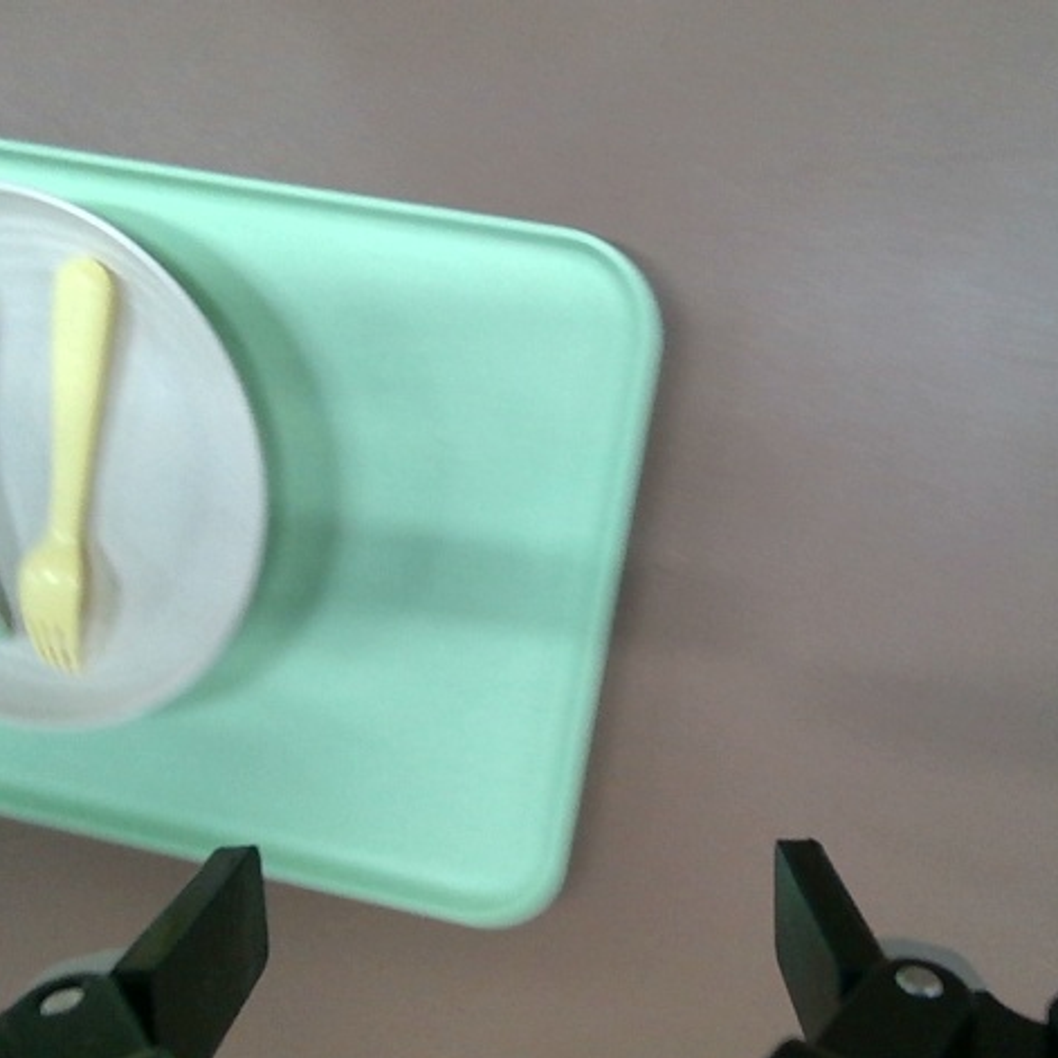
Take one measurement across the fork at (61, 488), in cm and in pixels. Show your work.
Real size ≈ 15.7 cm
Endpoints: (46, 661), (83, 256)
Apparent size = √((83 - 46)² + (661 - 256)²) = 407 px
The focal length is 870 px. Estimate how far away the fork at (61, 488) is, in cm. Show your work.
Distance from the camera = focal length · real size / apparent size = 870 · 15.7 / 407 = 33.6 cm
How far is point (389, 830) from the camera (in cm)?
35.0
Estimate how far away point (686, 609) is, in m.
0.32
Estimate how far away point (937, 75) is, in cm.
26.5
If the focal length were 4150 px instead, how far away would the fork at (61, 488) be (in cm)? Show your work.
Distance from the camera = focal length · real size / apparent size = 4150 · 15.7 / 407 = 160.1 cm
